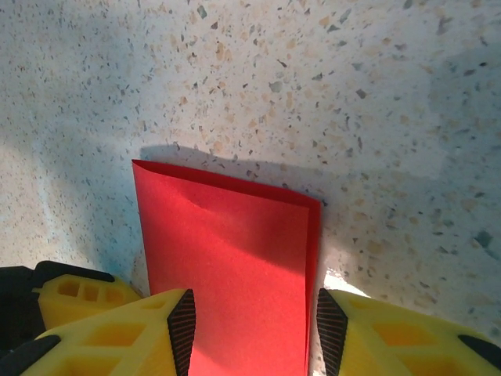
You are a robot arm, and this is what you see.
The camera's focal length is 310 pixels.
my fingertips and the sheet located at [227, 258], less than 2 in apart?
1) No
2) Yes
2
